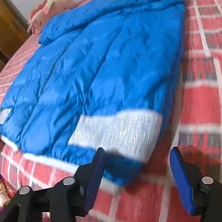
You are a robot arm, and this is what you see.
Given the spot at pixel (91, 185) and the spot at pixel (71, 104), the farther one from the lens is the spot at pixel (71, 104).
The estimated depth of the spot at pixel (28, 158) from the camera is 8.3 in.
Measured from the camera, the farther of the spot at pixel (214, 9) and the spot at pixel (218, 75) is the spot at pixel (214, 9).
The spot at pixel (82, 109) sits 7.4 in from the camera.
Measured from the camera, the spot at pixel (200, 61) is 6.3 in away.
